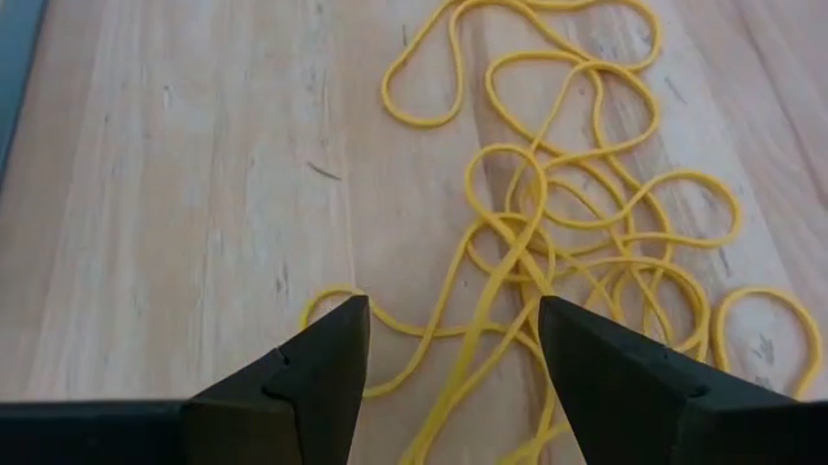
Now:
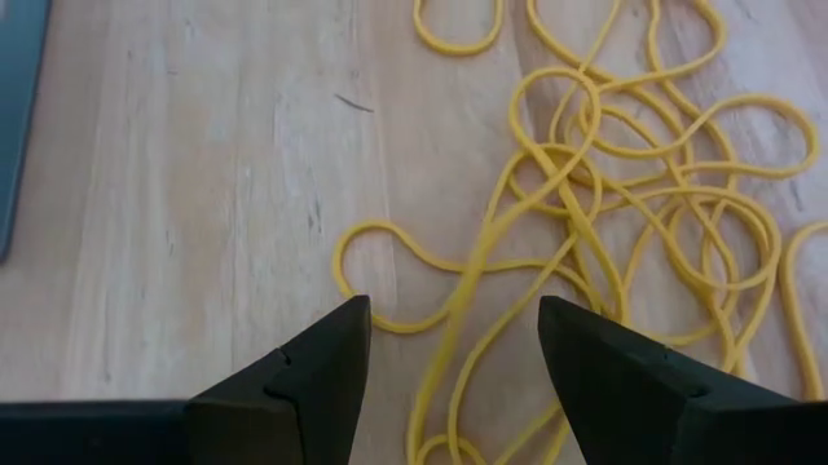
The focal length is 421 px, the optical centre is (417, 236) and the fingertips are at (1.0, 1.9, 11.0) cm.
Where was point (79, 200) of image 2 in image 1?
[47, 262]
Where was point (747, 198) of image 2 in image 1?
[682, 266]
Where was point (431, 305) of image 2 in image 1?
[396, 368]
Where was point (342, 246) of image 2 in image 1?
[308, 310]
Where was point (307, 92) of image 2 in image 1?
[278, 159]
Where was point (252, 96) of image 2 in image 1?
[227, 161]
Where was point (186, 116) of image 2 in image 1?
[161, 180]
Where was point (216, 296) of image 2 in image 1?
[182, 360]
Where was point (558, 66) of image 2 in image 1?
[512, 140]
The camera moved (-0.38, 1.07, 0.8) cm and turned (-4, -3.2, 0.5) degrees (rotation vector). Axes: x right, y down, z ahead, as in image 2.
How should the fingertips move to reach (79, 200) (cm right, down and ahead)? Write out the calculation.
Same point in image 1: (47, 262)
Lens distortion: small
With the camera's turn undone = (47, 262) rotated by (4, 3.2, -0.5) degrees = (88, 235)
Parallax in y = 235 − 200 = 35 px
Pixels from centre = 235 − 236 = -1 px
Depth = (focal length × move down − pixels from centre × move ahead) ÷ parallax = (421 × 1.07 − (-1) × 0.8) ÷ 35 = (450.47 − (-0.8)) ÷ 35 = 451.27 ÷ 35 = 12.9 cm
Right of the camera = (x − centre x) × depth ÷ focal length = (79 − 417) × 12.9 ÷ 421 = -10.4 cm
Down from the camera = (y − centre y) × depth ÷ focal length = (200 − 236) × 12.9 ÷ 421 = -1.1 cm
From the fingertips = (right, down, depth) − fingertips = (-10.4, -1.1, 12.9) − (1.0, 1.9, 11.0) = (-11.4, -3.0, 1.9) cm
Between the fingers? no
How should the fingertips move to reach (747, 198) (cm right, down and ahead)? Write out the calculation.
Same point in image 1: (682, 266)
Lens distortion: small
With the camera's turn undone = (682, 266) rotated by (4, 3.2, -0.5) degrees = (716, 235)
Parallax in y = 235 − 198 = 37 px
Pixels from centre = 235 − 236 = -1 px
Depth = (focal length × move down − pixels from centre × move ahead) ÷ parallax = (421 × 1.07 − (-1) × 0.8) ÷ 37 = (450.47 − (-0.8)) ÷ 37 = 451.27 ÷ 37 = 12.2 cm
Right of the camera = (x − centre x) × depth ÷ focal length = (747 − 417) × 12.2 ÷ 421 = 9.6 cm
Down from the camera = (y − centre y) × depth ÷ focal length = (198 − 236) × 12.2 ÷ 421 = -1.1 cm
From the fingertips = (right, down, depth) − fingertips = (9.6, -1.1, 12.2) − (1.0, 1.9, 11.0) = (8.6, -3.0, 1.2) cm
Between the fingers? no
